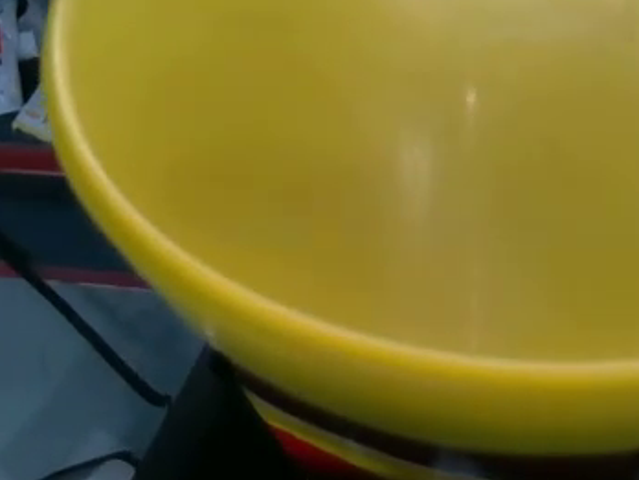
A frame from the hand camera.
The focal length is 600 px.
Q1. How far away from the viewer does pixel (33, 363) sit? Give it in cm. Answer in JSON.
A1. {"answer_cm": 118.8}

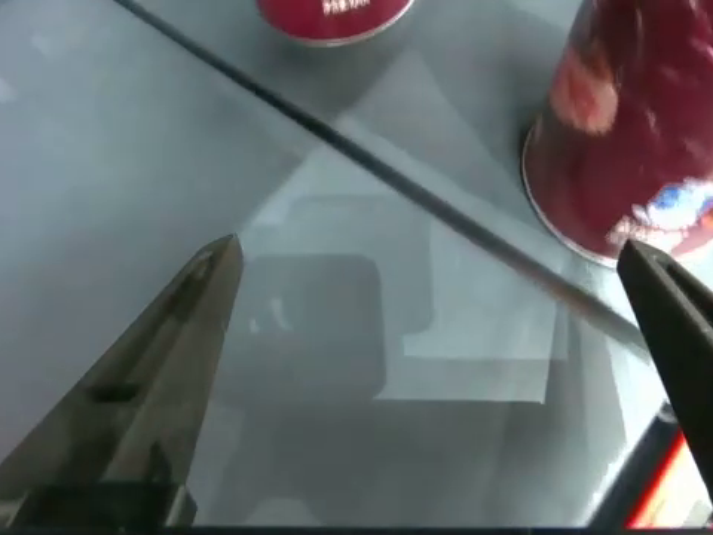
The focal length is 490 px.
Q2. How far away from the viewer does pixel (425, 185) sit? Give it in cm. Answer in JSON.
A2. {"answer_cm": 17.2}

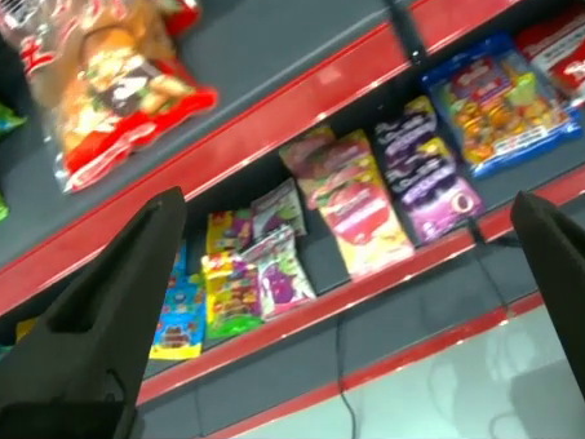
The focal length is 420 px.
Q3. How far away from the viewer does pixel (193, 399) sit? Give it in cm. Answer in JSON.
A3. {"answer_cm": 117.9}

